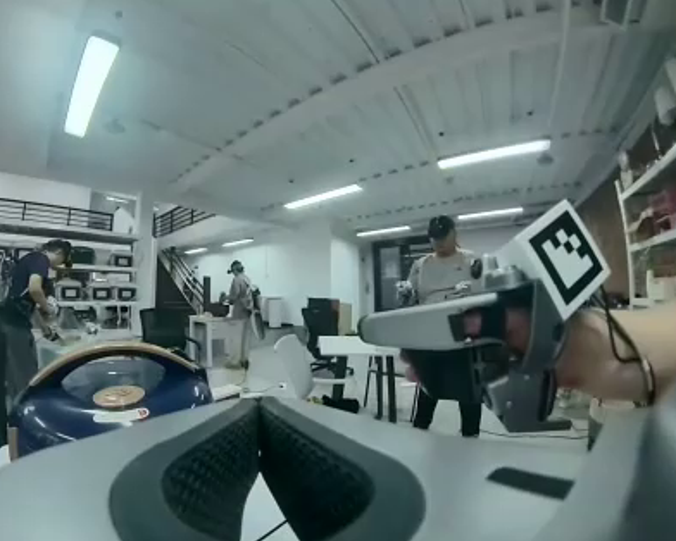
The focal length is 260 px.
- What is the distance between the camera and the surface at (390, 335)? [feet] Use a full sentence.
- Looking through the camera, the surface at (390, 335) is about 0.7 ft away.
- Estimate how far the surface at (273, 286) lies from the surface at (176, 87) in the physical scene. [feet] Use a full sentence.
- The segment joining the surface at (176, 87) and the surface at (273, 286) has a length of 14.9 ft.
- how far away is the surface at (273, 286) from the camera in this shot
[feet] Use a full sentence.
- The z-distance from the camera to the surface at (273, 286) is 18.8 ft.
